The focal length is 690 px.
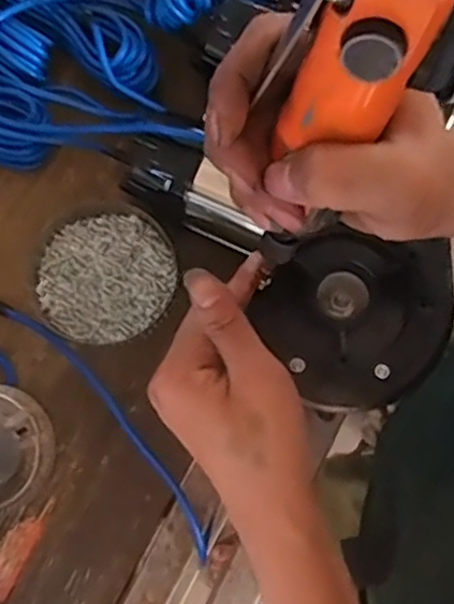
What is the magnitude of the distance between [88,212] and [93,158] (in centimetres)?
6.2

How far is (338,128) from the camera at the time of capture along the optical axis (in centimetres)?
24.1

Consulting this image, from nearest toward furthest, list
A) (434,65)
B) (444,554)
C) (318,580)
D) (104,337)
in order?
(434,65) < (318,580) < (444,554) < (104,337)

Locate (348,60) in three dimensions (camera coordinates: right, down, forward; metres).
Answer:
(0.037, -0.073, 0.208)

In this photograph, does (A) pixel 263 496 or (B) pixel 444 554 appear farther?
(B) pixel 444 554

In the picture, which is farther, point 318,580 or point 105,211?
point 105,211

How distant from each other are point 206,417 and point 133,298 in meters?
0.304

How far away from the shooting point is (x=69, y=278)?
25.42 inches

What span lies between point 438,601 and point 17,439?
388 mm

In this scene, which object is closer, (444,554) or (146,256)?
(444,554)

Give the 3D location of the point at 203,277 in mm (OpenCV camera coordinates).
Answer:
(-12, -12, 346)

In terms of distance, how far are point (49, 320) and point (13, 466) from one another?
0.437 feet

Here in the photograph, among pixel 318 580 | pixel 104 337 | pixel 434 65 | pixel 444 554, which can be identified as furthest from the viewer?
pixel 104 337

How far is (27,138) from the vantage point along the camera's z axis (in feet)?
2.096

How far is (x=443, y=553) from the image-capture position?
402 millimetres

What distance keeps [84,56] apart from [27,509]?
0.433m

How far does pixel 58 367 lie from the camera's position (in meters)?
0.652

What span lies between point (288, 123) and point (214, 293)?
11.3cm

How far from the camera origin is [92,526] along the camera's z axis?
614mm

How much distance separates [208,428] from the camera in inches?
13.79

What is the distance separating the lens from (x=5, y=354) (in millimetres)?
654

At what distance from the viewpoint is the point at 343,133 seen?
9.53 inches

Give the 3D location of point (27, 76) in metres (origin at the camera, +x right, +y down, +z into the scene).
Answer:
(-0.195, -0.220, 0.667)
